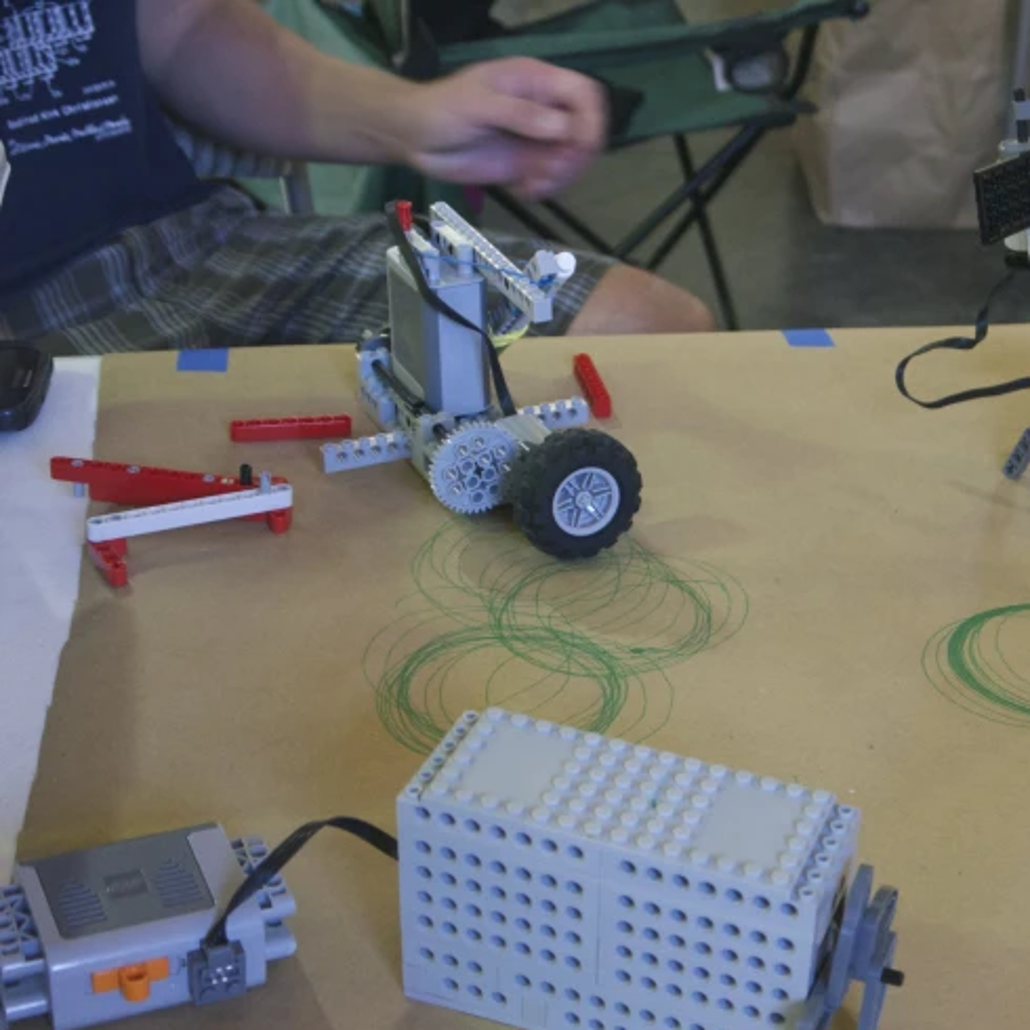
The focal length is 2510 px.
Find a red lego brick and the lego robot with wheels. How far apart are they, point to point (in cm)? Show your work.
Red lego brick: pixel (141, 482), depth ~ 99.6 cm
Lego robot with wheels: pixel (471, 392), depth ~ 102.5 cm
Difference across the image ~ 13.3 cm
Depth difference = 102.5 - 99.6 = 2.9 cm
Straight-line distance = sqrt(difference across the image**2 + depth difference**2) = sqrt(13.3**2 + 2.9**2) = 13.6 cm
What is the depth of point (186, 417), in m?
1.072
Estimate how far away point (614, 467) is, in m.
0.981
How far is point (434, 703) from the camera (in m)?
0.911
